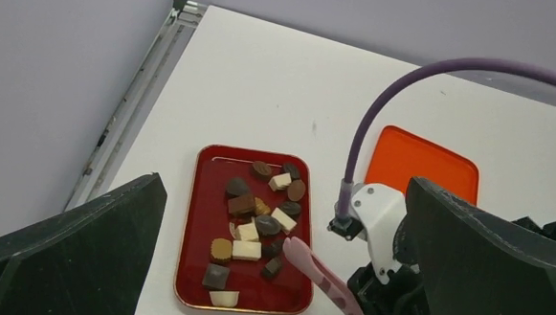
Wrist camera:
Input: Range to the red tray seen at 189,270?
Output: 522 mm.
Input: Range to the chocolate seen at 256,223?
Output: 561 mm.
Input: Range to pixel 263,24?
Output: 866 mm.
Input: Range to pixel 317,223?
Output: 602 mm.
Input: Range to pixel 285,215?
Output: 573 mm.
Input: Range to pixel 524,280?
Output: 71 mm.
